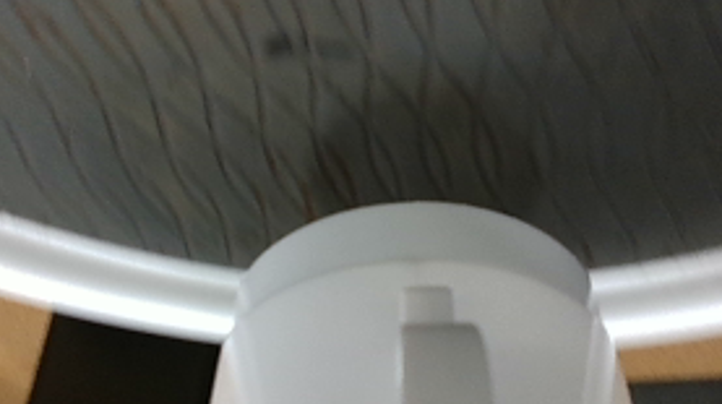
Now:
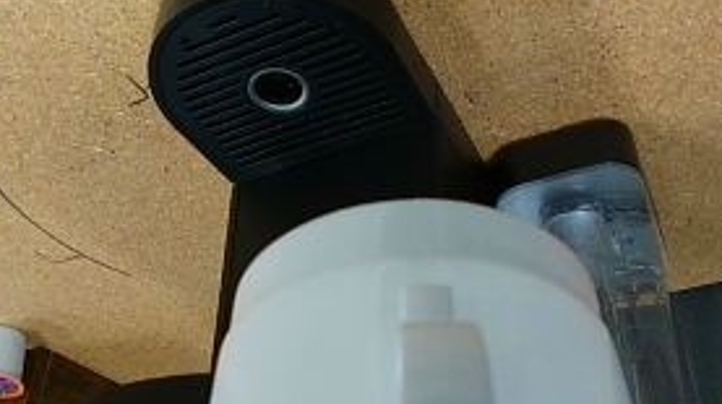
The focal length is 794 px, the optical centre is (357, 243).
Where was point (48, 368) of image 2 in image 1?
out of view
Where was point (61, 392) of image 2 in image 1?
out of view
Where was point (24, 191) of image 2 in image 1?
out of view
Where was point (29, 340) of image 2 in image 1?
out of view
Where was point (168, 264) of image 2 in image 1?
out of view
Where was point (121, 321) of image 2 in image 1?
out of view
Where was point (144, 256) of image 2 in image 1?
out of view
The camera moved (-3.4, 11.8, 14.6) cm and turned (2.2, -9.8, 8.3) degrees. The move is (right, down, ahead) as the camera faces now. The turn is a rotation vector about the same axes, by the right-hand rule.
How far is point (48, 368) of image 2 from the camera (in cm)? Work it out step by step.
Same point in image 1: out of view, so can't triangulate
Depth ≈ 67.1 cm
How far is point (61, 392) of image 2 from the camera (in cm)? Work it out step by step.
Same point in image 1: out of view, so can't triangulate
Depth ≈ 67.8 cm
